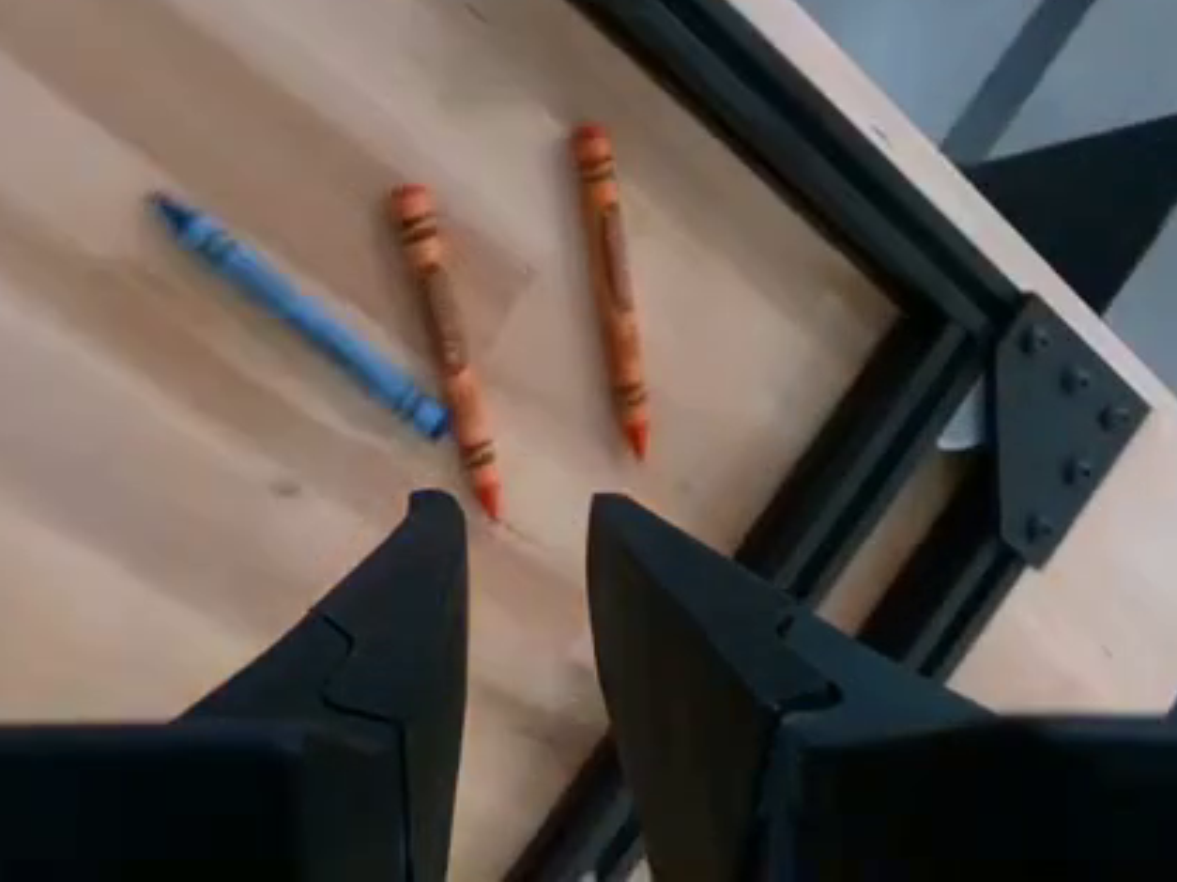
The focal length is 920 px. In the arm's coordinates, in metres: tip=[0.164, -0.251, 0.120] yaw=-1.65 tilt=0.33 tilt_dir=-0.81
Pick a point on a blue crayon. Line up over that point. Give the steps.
Blue crayon: pixel (294, 314)
Going straight down, the gripper lands at: (386, 389)
Gap right in the picture ~ -0.023 m
Gap up in the picture ~ 0.020 m
Picture right, in the arm's axes = (cos(yaw), sin(yaw)) = (cos(-1.65), sin(-1.65)) = (-0.079, -0.997)
Picture up, in the arm's axes = (-sin(yaw), cos(yaw)) = (0.997, -0.079)
Move = gap right * picture right + gap up * picture up = -0.023 * (-0.079, -0.997) + 0.020 * (0.997, -0.079) = (0.022, 0.021) m
Goal = tip + move = (0.164, -0.251) + (0.022, 0.021) = (0.186, -0.230) m
Length of the move = sqrt(0.022**2 + 0.021**2) = 0.030 m
Lined up to begin with (within 0.02 m)? 0.030 >= 0.02, so no
